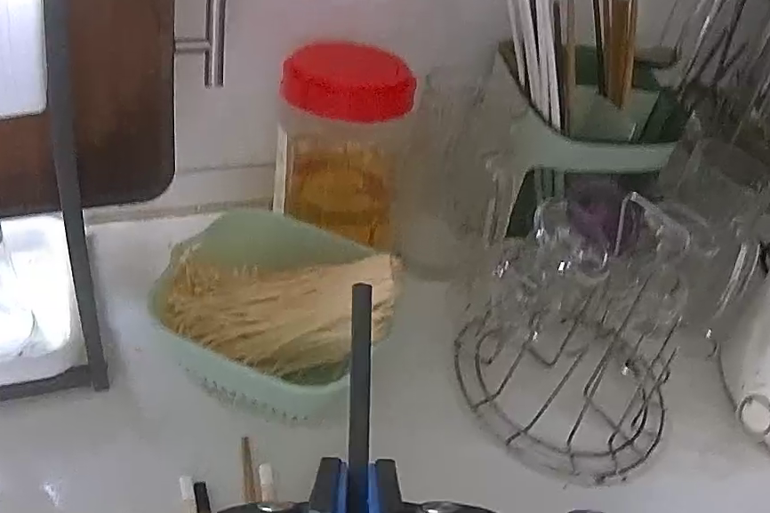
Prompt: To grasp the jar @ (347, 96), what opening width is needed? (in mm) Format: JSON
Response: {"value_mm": 84}

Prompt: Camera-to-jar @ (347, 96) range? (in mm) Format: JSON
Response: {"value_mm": 406}

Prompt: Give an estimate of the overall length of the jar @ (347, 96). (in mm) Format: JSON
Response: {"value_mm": 134}

